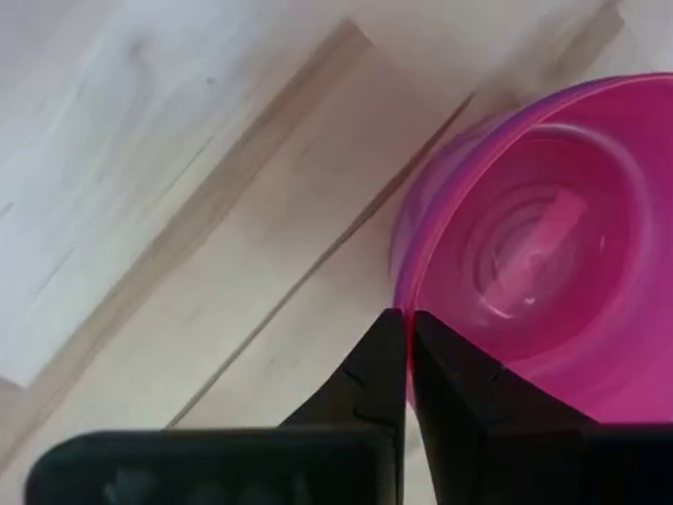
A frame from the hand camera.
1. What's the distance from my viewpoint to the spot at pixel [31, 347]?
approx. 6.0 in
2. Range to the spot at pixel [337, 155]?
approx. 5.6 in
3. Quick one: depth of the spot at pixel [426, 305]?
approx. 5.7 in
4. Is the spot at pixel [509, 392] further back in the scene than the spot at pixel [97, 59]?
no
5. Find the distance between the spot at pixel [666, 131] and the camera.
approx. 4.9 in
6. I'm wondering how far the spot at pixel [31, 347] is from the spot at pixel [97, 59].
approx. 3.6 in
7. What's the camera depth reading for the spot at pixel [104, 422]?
approx. 6.5 in
